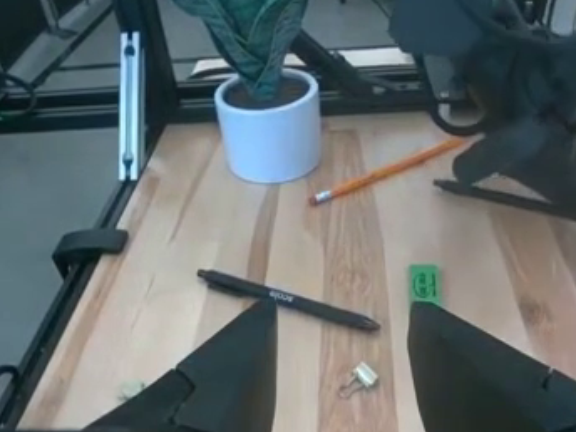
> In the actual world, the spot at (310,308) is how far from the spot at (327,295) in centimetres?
2.2 cm.
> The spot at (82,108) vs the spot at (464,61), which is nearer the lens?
The spot at (464,61).
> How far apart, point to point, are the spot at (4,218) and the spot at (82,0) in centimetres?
230.7 cm.
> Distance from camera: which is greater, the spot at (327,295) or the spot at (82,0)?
The spot at (82,0).
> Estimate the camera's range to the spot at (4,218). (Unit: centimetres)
196.4 cm.
